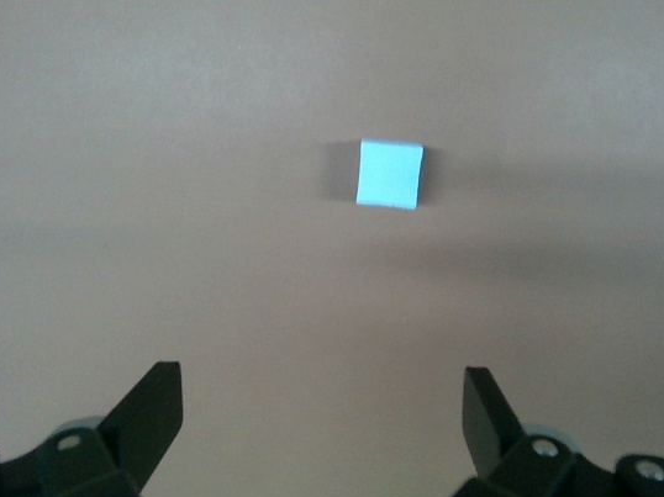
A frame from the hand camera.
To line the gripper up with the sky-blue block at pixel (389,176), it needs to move 0.044 m right.
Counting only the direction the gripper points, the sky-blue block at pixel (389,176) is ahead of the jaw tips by 0.303 m.
